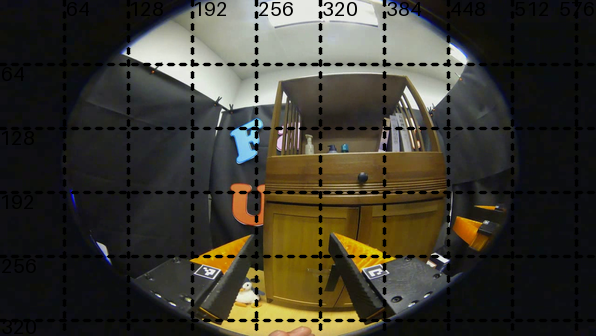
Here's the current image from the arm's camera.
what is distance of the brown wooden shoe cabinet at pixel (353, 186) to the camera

33.9 cm.

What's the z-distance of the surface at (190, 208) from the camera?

65.3 cm.

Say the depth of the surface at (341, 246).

11.2 cm.

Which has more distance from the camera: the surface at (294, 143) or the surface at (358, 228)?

The surface at (294, 143).

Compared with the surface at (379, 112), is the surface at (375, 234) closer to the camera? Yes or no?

Yes.

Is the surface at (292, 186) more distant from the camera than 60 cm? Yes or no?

No.

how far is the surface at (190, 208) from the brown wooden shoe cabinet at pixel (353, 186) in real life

81.5 cm.

